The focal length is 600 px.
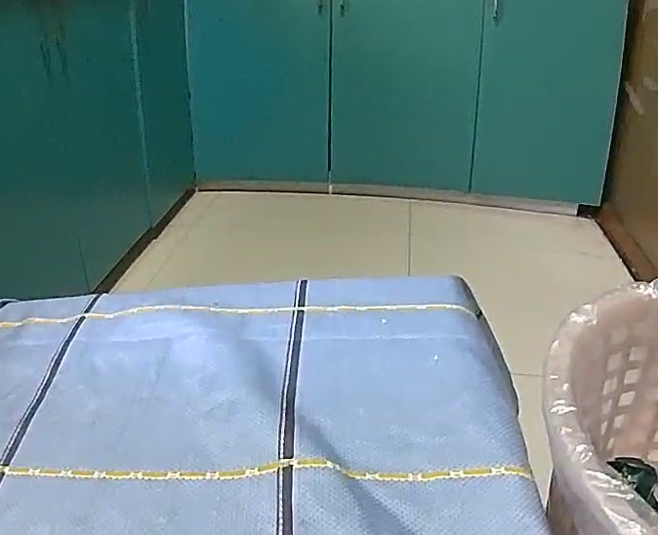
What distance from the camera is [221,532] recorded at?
250 mm

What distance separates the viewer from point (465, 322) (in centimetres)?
40.3

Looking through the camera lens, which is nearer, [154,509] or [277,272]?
[154,509]

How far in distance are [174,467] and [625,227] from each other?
5.235 feet

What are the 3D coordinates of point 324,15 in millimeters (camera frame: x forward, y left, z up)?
(1614, 17, 726)

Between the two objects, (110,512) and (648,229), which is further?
(648,229)

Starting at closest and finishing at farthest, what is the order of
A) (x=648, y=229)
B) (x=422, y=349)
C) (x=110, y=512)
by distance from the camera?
(x=110, y=512), (x=422, y=349), (x=648, y=229)

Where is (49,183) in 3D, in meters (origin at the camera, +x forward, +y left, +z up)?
(1.052, 0.525, 0.179)

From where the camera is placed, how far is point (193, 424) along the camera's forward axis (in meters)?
0.317

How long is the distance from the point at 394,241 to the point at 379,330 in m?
1.196

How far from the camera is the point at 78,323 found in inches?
16.54

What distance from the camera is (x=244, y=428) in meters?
0.312

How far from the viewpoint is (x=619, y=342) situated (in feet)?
1.089

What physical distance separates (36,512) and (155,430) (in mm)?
82

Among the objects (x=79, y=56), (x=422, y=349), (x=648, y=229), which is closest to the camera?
(x=422, y=349)

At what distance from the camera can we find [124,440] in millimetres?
308

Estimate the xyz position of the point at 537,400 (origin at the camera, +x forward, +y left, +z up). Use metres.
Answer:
(1.000, -0.369, -0.226)

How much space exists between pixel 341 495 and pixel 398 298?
0.194m

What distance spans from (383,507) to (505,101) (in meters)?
1.601

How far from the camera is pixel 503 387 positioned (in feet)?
1.126

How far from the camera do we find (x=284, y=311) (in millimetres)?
419

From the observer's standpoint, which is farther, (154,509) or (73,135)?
(73,135)

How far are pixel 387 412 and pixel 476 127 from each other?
1.528m
